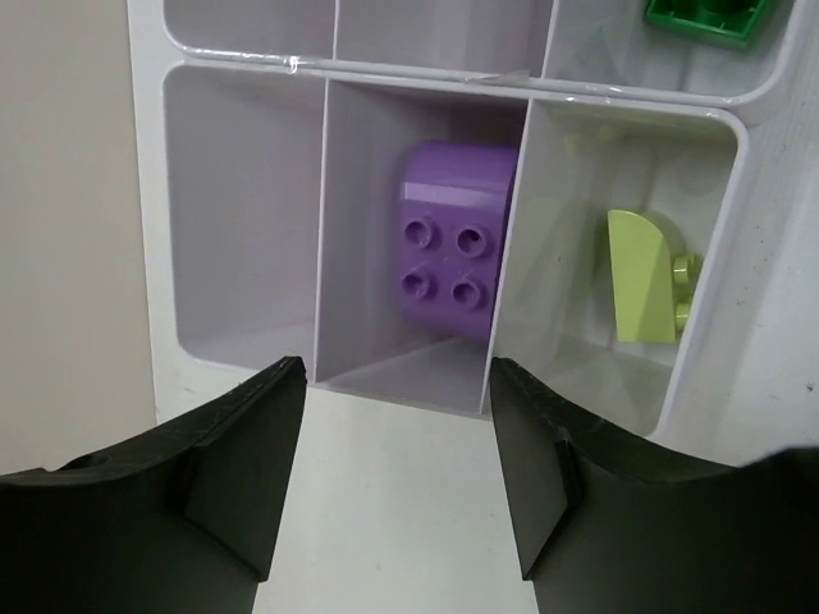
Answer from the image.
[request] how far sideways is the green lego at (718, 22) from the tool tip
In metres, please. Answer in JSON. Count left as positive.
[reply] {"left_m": -0.101}
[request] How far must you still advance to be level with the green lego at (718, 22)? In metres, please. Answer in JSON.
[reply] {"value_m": 0.085}
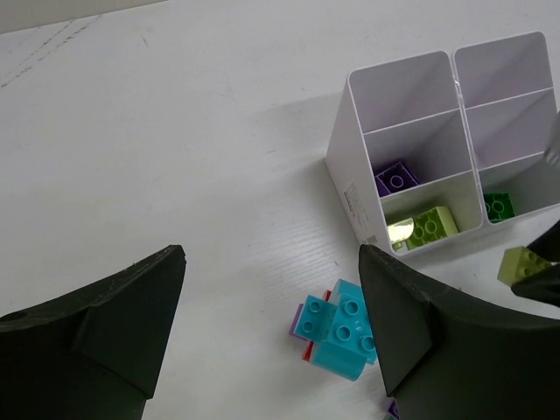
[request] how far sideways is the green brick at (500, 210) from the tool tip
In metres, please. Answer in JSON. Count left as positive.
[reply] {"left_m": -0.242}
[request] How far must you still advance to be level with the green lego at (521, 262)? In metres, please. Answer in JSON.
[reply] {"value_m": 0.068}
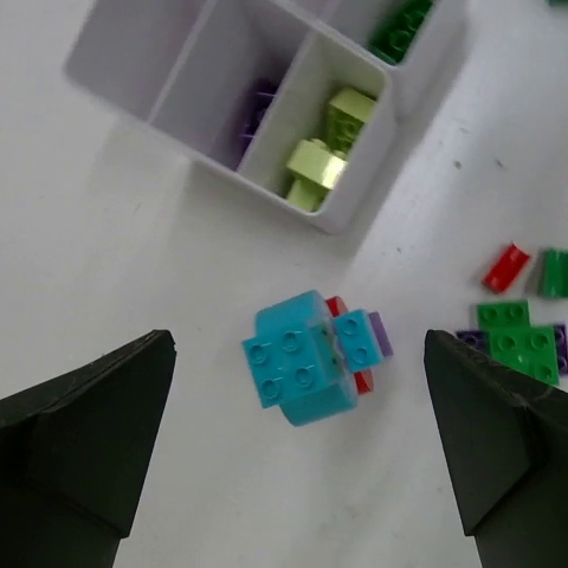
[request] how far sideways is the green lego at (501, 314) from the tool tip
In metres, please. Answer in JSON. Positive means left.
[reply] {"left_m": -0.126}
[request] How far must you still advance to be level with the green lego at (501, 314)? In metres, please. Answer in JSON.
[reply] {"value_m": 0.093}
